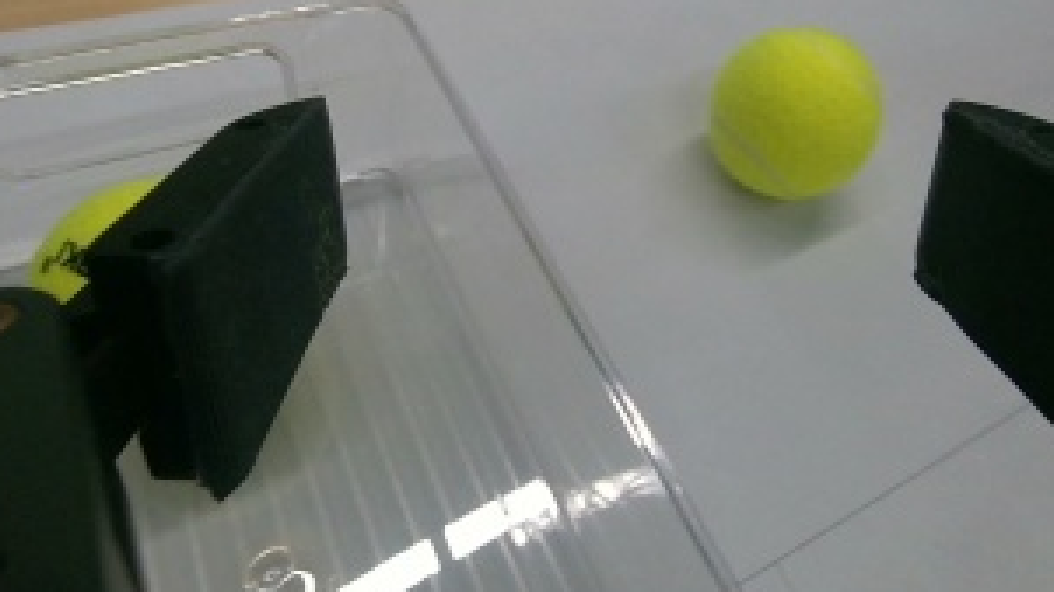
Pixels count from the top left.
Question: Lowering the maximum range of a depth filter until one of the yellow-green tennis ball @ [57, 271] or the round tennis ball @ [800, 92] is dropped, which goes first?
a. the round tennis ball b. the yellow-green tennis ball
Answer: a

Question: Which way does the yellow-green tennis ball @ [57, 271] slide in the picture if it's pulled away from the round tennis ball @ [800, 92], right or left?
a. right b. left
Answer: b

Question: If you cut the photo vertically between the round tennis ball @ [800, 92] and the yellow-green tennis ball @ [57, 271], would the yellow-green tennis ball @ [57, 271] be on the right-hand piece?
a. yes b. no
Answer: b

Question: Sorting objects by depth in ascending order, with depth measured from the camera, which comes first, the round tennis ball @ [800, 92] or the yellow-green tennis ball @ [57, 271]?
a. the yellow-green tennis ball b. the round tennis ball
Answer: a

